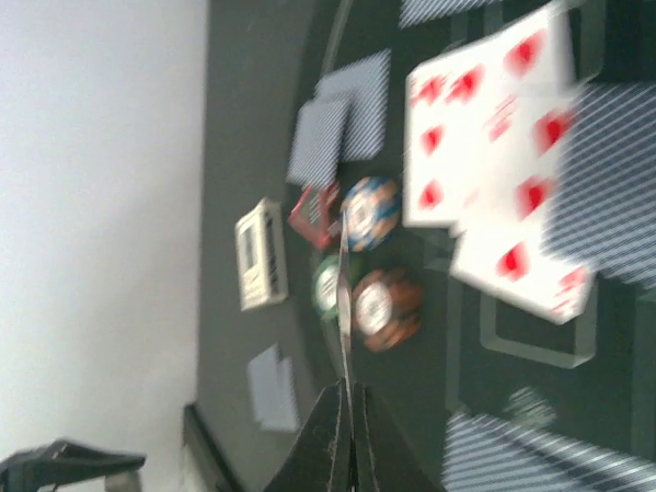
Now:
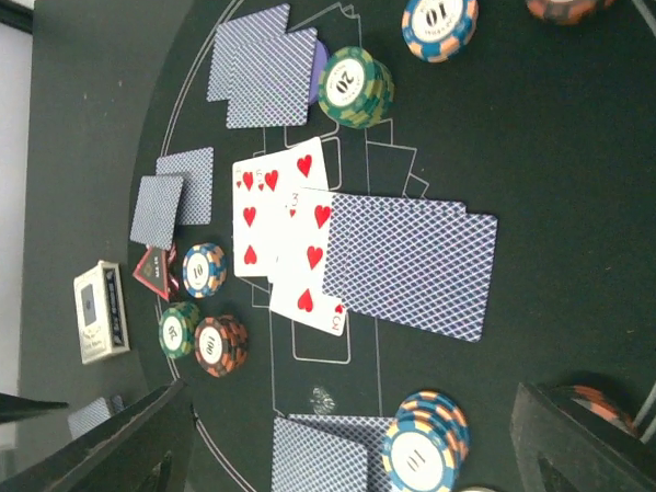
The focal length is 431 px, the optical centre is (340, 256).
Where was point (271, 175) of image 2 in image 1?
[471, 75]
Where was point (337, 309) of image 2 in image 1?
[569, 279]
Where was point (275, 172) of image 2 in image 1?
[478, 69]
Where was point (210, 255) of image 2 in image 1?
[377, 195]
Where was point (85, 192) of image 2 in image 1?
[249, 129]
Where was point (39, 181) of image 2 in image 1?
[212, 123]
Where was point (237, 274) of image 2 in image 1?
[413, 218]
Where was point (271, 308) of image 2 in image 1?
[458, 267]
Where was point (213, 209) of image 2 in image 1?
[385, 134]
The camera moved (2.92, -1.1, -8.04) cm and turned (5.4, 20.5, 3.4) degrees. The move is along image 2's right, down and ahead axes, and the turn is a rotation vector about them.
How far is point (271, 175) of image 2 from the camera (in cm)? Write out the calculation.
Match in image 1: (471, 75)
Lens distortion: small
With the camera's turn undone = (471, 75) rotated by (-5.4, -20.5, -3.4) degrees = (302, 125)
Parallax in y = 125 − 175 = -50 px
Pixels from centre = 125 − 256 = -131 px
Depth = (focal length × move down − pixels from centre × move ahead) ÷ parallax = (431 × (-1.1) − (-131) × (-8.04)) ÷ (-50) = (-474.1 − 1053.24) ÷ (-50) = -1527.34 ÷ (-50) = 30.5 cm
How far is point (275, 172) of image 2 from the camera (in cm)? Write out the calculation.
Match in image 1: (478, 69)
Lens distortion: small
With the camera's turn undone = (478, 69) rotated by (-5.4, -20.5, -3.4) degrees = (308, 120)
Parallax in y = 120 − 172 = -52 px
Pixels from centre = 120 − 256 = -136 px
Depth = (focal length × move down − pixels from centre × move ahead) ÷ parallax = (431 × (-1.1) − (-136) × (-8.04)) ÷ (-52) = (-474.1 − 1093.44) ÷ (-52) = -1567.54 ÷ (-52) = 30.1 cm
